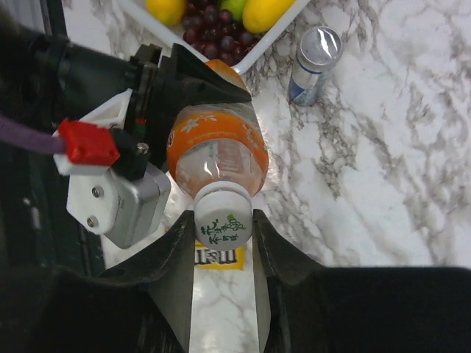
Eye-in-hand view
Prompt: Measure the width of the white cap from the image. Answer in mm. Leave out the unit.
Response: 27

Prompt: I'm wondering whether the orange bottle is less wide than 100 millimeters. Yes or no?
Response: yes

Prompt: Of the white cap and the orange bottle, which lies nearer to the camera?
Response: white cap

